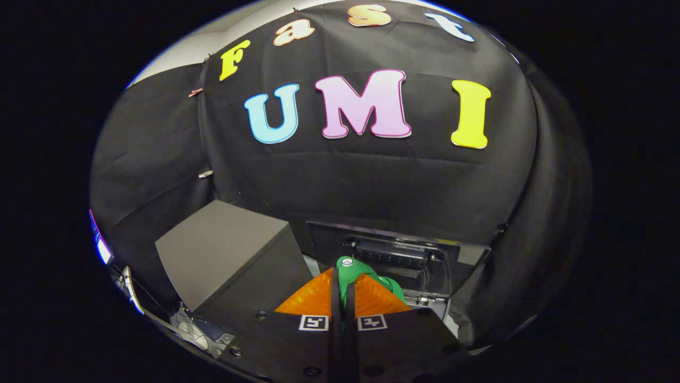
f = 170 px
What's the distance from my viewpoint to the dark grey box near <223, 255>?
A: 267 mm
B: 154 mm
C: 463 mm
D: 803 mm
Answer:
A
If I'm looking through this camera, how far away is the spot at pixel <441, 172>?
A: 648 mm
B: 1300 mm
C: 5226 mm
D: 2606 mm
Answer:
A
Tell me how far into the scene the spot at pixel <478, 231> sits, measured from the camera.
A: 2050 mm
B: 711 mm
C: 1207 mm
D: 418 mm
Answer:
B
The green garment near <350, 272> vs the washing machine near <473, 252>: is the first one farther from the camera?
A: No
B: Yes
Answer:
A
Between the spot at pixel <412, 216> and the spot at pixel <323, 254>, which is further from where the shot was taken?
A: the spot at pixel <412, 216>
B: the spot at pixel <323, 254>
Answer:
A
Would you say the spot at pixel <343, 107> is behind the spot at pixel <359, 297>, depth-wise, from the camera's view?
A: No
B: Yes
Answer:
B
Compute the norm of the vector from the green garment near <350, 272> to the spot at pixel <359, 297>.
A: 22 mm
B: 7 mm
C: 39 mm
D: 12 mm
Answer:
C
